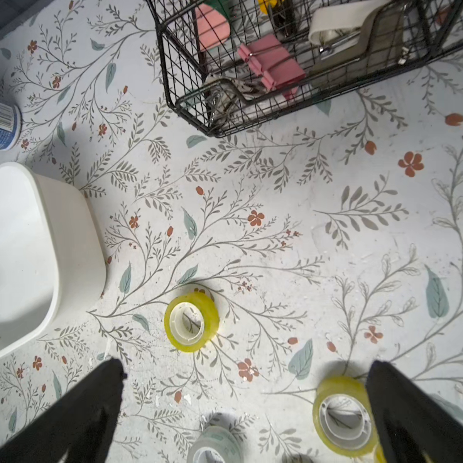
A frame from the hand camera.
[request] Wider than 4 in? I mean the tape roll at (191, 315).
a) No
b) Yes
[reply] a
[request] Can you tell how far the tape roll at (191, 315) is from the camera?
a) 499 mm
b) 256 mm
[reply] b
